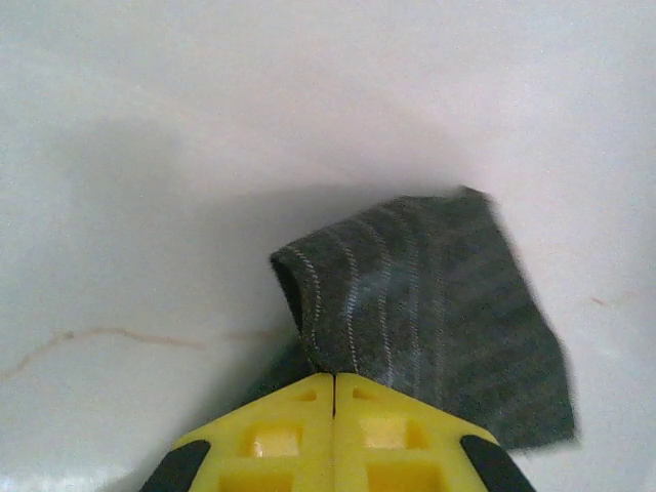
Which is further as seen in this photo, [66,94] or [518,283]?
[518,283]

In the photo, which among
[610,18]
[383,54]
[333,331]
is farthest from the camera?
[610,18]

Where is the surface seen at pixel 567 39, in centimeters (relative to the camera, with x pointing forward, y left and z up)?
(18.1, -10.8, 9.3)

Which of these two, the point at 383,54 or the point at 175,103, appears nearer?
the point at 175,103

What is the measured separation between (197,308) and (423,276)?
73 millimetres

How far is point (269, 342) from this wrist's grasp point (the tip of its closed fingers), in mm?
55

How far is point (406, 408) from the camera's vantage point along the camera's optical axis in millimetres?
73

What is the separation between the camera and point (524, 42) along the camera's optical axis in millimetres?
170

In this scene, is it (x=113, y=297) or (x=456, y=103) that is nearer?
(x=113, y=297)

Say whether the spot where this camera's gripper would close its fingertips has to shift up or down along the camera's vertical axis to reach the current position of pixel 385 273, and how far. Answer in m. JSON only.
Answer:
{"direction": "up", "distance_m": 0.027}

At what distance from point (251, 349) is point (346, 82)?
0.098 m

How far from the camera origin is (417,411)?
7.2 cm

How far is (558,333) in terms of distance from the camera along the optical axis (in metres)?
0.221

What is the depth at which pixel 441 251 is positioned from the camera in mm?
135

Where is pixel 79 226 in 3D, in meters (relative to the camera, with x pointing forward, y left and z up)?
(0.111, 0.069, 0.005)

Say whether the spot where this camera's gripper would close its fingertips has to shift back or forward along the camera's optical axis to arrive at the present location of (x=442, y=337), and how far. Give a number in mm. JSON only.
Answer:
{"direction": "forward", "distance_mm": 36}

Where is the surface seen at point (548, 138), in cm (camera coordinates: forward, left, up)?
(18.8, -10.4, 5.0)

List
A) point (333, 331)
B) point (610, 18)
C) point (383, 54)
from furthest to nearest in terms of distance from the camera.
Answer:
point (610, 18) > point (383, 54) > point (333, 331)

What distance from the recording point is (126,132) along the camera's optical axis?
0.112 metres

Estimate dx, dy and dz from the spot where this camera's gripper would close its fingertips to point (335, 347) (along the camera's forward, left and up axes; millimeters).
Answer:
(9, 0, 9)

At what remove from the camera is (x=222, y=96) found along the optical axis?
121 millimetres

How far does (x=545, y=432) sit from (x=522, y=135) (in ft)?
0.404

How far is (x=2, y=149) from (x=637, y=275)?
1.020 ft

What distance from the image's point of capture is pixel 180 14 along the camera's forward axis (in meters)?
0.112

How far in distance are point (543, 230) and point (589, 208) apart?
0.037 metres

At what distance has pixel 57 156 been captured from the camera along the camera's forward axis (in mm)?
106
